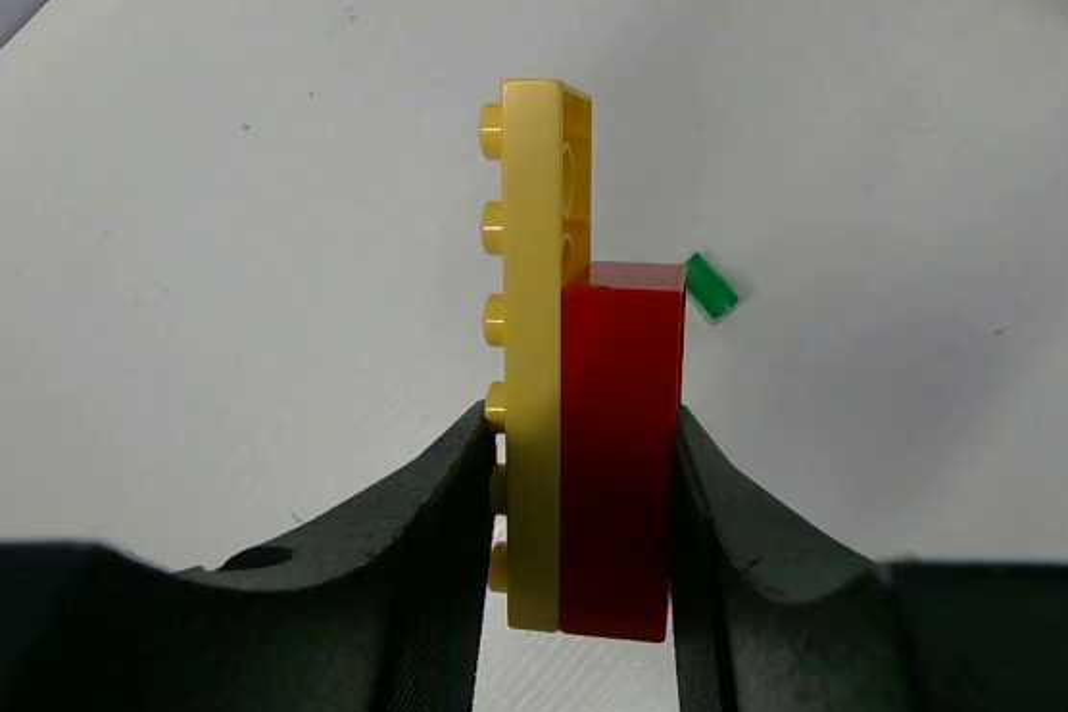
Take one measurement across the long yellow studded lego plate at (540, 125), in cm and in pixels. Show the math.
Actual span ≈ 9.4 cm
Opposite edges: (535, 79), (535, 628)
Span in the image = 628 − 79 = 549 px
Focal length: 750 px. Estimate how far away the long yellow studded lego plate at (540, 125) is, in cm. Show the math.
Distance from the camera = focal length × actual span ÷ span in the image = 750 × 9.4 ÷ 549 = 12.8 cm
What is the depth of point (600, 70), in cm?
38.4
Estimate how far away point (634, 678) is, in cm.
34.1
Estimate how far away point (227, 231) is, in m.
0.390
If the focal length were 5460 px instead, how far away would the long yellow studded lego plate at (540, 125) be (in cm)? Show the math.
Distance from the camera = focal length × actual span ÷ span in the image = 5460 × 9.4 ÷ 549 = 93.5 cm
